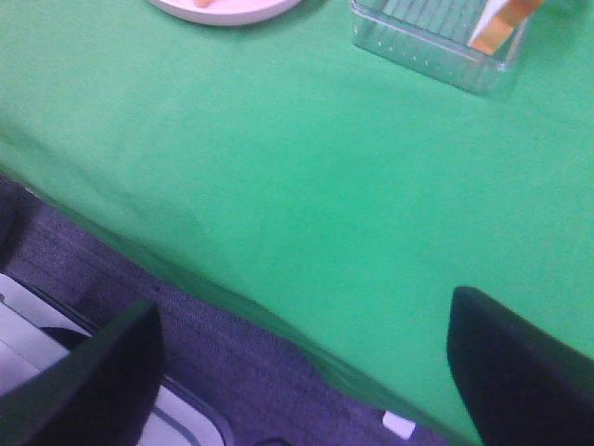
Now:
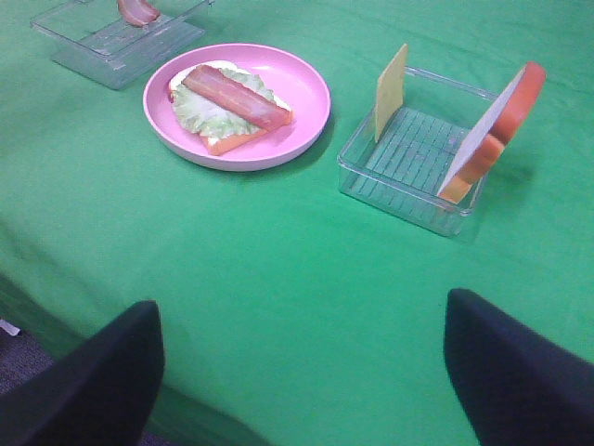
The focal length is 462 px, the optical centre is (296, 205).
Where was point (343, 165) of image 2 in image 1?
[357, 11]
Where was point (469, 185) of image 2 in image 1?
[509, 28]
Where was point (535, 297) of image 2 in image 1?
[572, 160]
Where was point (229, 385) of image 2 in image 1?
[242, 267]
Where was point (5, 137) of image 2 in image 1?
out of view
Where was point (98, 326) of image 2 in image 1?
[104, 213]
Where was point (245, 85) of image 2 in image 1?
out of view
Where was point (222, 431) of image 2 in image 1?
[239, 307]
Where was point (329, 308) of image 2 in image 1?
[343, 184]
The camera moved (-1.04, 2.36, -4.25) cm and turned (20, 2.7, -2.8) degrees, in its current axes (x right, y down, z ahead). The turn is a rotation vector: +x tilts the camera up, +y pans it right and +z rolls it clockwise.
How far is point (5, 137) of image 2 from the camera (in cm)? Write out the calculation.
Match in image 1: out of view, so can't triangulate
Depth ≈ 48.8 cm
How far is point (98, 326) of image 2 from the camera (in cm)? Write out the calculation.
Match in image 1: (104, 213)
Lens distortion: small
Corrected for the turn = (104, 213) rotated by (-20, -2.7, 2.8) degrees = (59, 373)
Parallax in y = 373 - 326 = 47 px
Pixels from centre = 373 - 205 = 168 px
Depth = (focal length × move down - pixels from centre × move ahead) / parallax = (462 × 2.36 - 168 × (-4.25)) / 47 = (1090.32 - (-714)) / 47 = 1804.32 / 47 = 38.4 cm
